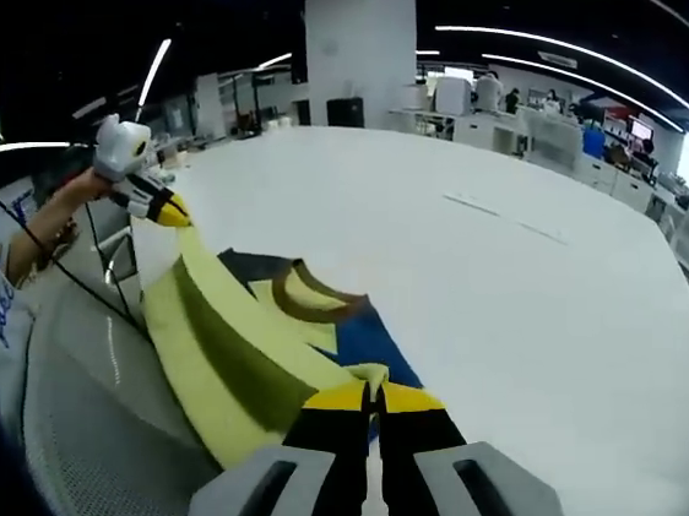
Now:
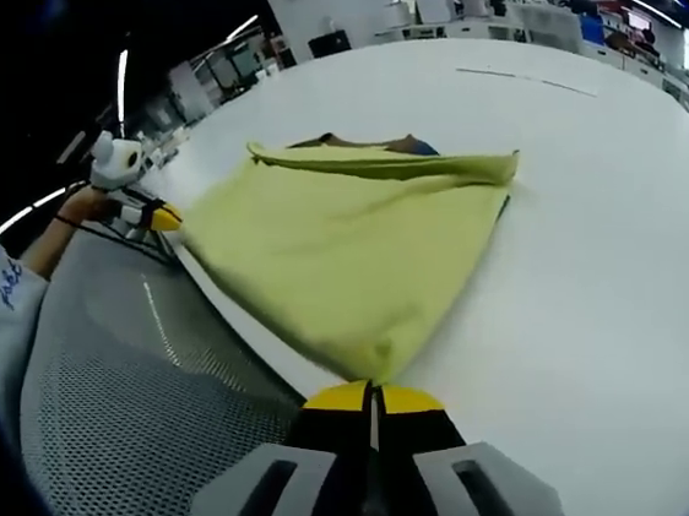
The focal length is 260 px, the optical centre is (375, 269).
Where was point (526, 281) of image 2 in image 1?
hidden
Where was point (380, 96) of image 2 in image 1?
[363, 213]
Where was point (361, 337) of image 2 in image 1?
hidden
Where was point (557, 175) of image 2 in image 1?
[488, 357]
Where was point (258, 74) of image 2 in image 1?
[270, 122]
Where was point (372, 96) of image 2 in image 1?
[356, 210]
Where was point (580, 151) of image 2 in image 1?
[524, 325]
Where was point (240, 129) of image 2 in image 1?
[233, 191]
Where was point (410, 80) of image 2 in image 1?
[396, 197]
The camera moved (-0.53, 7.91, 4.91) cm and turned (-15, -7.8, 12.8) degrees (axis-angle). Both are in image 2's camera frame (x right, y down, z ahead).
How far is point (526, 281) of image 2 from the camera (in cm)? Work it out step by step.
Match in image 1: hidden, so can't triangulate
Depth by eye ≈ 13.7 cm
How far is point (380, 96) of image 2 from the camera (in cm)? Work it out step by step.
Match in image 1: (363, 213)
Lens distortion: too large to triangulate
Depth by eye ≈ 37.1 cm
